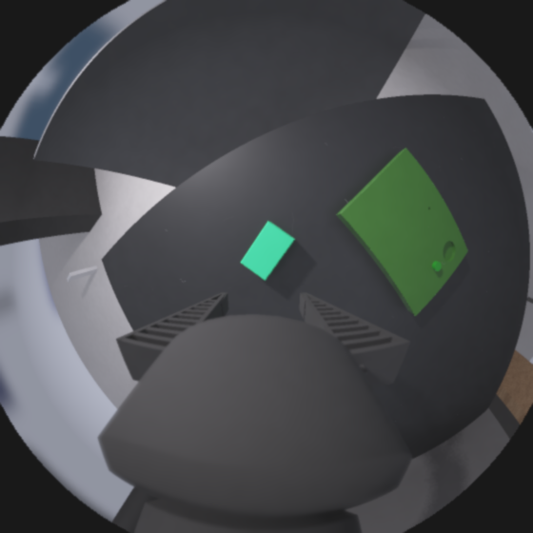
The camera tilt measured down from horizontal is 75°.
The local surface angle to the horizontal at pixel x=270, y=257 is 0°.
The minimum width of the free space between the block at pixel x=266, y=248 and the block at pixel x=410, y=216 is 6.2 cm.
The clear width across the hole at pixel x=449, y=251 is 3.1 cm.
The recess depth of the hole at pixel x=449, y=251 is 0.6 cm.
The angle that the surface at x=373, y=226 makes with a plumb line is 90°.
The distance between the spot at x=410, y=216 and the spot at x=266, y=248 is 19.3 cm.
